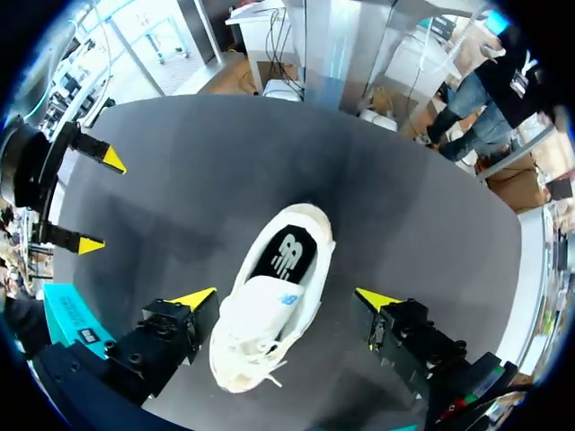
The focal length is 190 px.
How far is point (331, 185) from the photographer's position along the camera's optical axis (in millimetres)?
290

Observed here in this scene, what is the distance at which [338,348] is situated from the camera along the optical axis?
0.784 ft

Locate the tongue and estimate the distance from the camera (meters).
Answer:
[270, 303], 0.184 meters

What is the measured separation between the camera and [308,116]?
32.0 centimetres

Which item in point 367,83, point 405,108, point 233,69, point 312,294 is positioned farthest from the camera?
point 233,69

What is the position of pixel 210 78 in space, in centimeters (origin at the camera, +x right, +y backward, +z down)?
(-68.5, -127.4, -128.2)

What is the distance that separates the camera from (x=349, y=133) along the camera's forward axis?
1.012 feet

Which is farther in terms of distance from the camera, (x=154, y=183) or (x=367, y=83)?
(x=367, y=83)

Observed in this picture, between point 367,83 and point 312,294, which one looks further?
point 367,83

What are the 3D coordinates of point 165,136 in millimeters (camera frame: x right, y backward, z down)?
(-271, -335, -188)

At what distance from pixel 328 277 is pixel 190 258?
21.9 cm

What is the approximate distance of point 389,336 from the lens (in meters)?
0.057

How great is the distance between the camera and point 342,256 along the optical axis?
0.268m

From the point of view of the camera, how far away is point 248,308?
18.4 cm

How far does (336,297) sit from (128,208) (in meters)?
0.443

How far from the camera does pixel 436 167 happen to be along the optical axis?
28.8cm

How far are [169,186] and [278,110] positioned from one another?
0.255m

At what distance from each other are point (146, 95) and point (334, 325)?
1.678 meters
